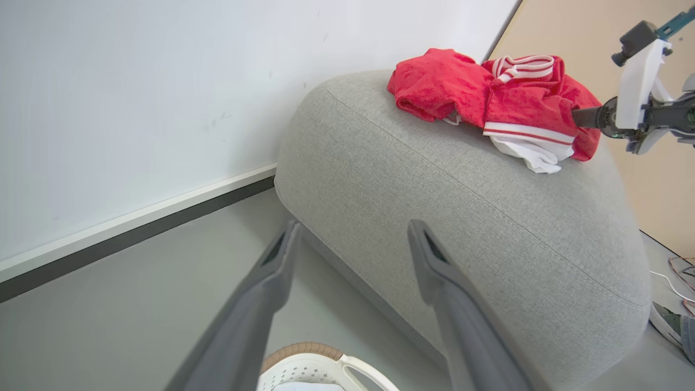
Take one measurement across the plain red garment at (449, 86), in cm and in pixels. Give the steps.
True span ≈ 12.9 cm
Endpoints: (392, 74), (485, 95)
Span in pixels = √((485 - 392)² + (95 - 74)²) = 95 px
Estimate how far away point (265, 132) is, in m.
0.552
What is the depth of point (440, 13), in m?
0.754
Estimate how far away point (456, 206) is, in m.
0.317
